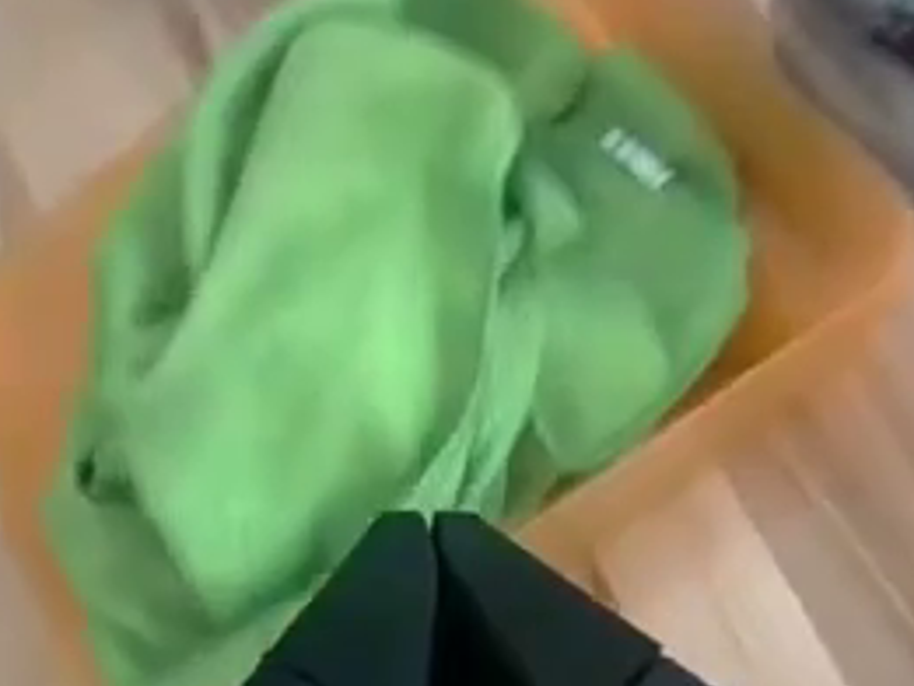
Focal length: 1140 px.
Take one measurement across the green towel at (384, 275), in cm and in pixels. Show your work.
True span ≈ 20.7 cm
Endpoints: (46, 509), (666, 82)
Apparent span = √((666 − 46)² + (509 − 82)²) = 753 px
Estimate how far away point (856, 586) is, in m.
0.306
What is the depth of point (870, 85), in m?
0.294
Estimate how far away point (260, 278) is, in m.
0.285
